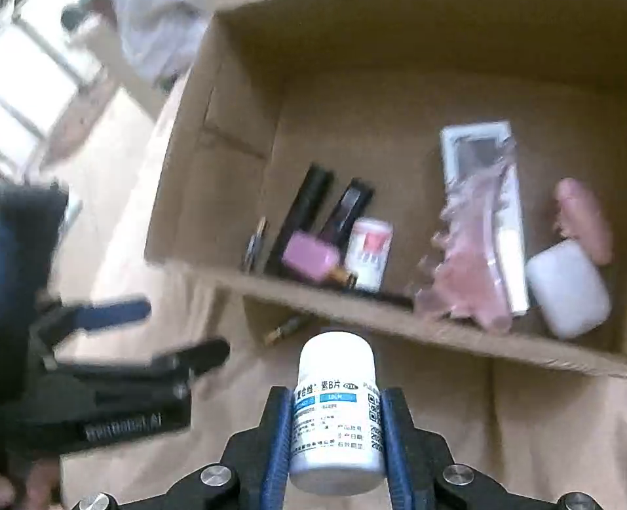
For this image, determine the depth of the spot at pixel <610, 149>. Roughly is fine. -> 20 cm
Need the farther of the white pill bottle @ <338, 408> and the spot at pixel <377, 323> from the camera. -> The spot at pixel <377, 323>
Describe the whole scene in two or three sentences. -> A black gripper with blue pads holds a white labelled bottle near the front edge of an open cardboard box. Inside the box are a pink translucent claw-style hair clip, a white rounded case, some dark tube-like items and a small white and red container. Another black gripper is visible on the left, and the box rests on a wrinkled beige covering.
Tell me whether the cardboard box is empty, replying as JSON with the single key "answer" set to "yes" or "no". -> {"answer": "no"}
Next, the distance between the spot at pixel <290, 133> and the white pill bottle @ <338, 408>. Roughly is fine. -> 26 cm
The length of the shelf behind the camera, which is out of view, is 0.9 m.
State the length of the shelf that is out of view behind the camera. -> 0.9 m
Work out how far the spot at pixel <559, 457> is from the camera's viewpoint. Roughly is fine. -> 17 cm
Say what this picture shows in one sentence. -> A gripper holds a white bottle with a blue and white label in front of an open cardboard box containing assorted small items.
